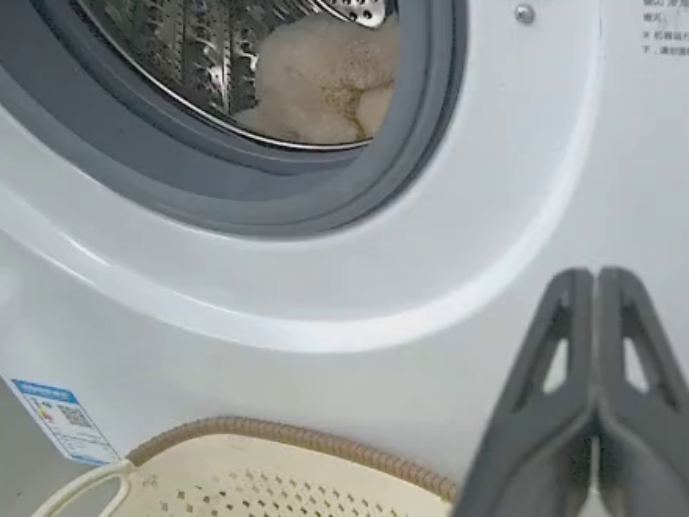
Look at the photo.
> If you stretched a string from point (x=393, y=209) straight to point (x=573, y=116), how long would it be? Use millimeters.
134 millimeters
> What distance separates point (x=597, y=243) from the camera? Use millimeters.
366 millimeters
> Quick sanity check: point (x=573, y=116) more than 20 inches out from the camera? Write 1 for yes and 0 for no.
0
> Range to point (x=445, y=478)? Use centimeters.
55.7 centimeters
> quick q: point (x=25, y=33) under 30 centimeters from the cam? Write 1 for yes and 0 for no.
0
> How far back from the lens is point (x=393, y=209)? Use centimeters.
45.0 centimeters
